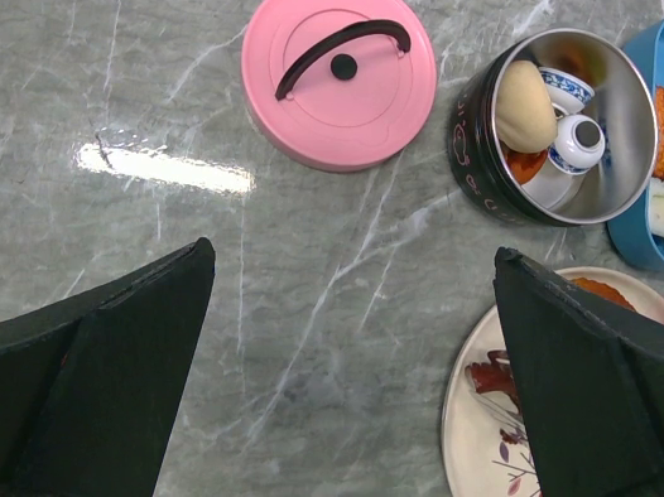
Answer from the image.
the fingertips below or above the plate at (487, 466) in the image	Above.
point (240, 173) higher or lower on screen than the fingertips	Higher.
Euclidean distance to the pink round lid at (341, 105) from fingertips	0.168 metres.
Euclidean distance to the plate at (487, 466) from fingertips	0.241 metres.
